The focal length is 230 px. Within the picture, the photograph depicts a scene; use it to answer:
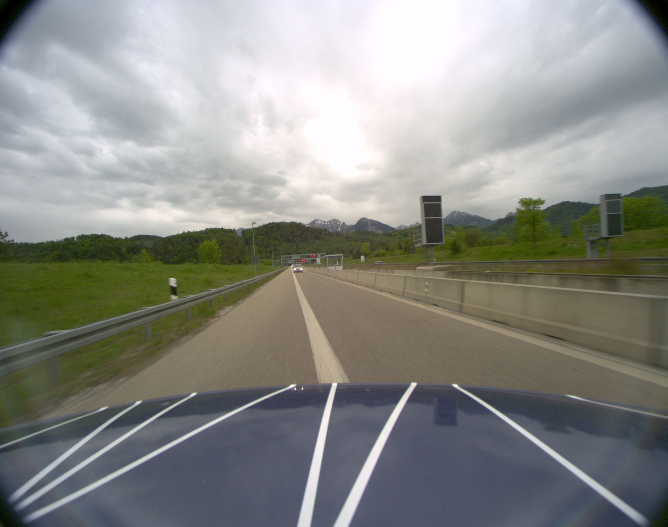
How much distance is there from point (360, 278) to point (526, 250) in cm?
2767

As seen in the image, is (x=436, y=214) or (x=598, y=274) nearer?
(x=598, y=274)

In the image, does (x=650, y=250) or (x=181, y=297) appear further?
(x=650, y=250)

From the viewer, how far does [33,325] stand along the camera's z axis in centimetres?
684

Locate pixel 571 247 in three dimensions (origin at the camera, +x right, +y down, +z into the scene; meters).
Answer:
(26.12, -2.02, 25.97)

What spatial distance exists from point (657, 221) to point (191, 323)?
4808cm

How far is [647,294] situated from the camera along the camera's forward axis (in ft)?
18.6

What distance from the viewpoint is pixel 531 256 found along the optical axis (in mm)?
27974

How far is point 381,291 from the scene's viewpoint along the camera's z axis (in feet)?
40.3

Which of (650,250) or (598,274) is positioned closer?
(598,274)

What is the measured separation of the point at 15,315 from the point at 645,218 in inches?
2061

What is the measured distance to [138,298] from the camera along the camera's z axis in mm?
11453

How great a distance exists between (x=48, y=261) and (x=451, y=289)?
23.8m

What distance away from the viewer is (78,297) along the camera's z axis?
9.99m

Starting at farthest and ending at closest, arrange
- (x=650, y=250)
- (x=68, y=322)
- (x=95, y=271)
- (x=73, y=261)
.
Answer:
(x=650, y=250)
(x=73, y=261)
(x=95, y=271)
(x=68, y=322)

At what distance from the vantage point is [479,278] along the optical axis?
35.4 ft

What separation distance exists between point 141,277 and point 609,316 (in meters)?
21.6

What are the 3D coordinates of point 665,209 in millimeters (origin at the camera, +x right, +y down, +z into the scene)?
(39914, -6845, 28379)

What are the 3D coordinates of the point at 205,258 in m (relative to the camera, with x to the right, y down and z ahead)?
(-28.44, -1.63, 51.23)

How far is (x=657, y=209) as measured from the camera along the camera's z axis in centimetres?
2794

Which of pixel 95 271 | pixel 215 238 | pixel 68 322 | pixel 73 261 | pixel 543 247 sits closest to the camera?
pixel 68 322

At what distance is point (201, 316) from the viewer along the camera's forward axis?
7.73 metres

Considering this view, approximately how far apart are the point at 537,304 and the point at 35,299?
15.8 m
